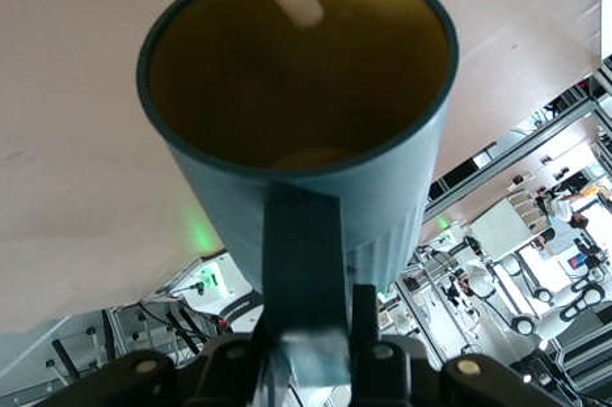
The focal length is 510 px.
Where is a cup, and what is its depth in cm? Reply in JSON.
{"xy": [302, 134], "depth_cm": 19.9}
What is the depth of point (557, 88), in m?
1.49
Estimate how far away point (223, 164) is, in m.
0.11
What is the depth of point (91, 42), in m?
0.45
